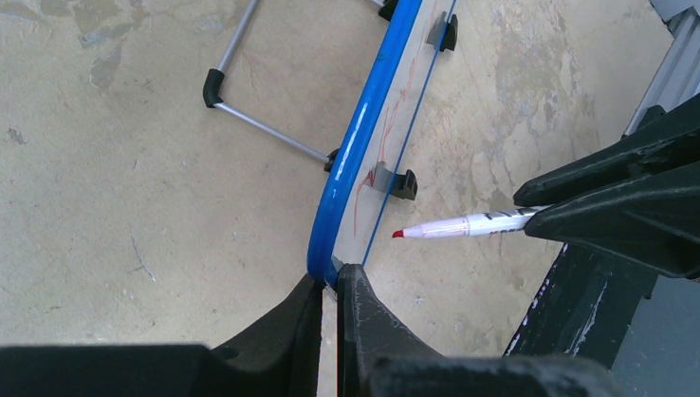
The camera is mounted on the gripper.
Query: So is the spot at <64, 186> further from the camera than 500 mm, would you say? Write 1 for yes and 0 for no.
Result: 0
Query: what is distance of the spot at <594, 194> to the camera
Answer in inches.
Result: 6.3 in
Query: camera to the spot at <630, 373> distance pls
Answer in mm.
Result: 400 mm
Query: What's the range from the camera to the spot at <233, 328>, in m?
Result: 0.267 m
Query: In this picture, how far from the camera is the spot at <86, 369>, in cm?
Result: 3.2 cm
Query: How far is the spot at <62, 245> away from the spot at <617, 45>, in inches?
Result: 23.4 in
